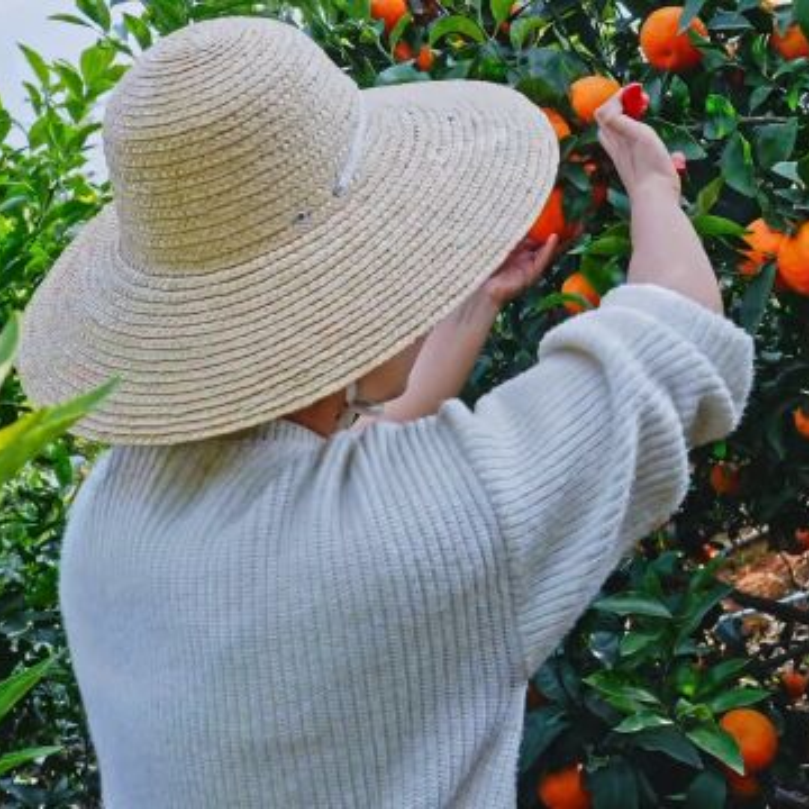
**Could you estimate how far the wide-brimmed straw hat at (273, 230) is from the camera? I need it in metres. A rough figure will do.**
The wide-brimmed straw hat at (273, 230) sits about 1.66 m away.

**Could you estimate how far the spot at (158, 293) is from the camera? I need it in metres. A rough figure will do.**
The spot at (158, 293) sits about 1.69 m away.

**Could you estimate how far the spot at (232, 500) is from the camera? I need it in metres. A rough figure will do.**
The spot at (232, 500) sits about 1.64 m away.

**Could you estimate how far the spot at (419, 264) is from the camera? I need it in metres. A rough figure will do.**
The spot at (419, 264) sits about 1.67 m away.

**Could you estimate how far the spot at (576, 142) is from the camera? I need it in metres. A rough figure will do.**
The spot at (576, 142) sits about 2.05 m away.

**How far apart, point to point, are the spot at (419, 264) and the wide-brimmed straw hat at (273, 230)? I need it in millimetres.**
~100 mm

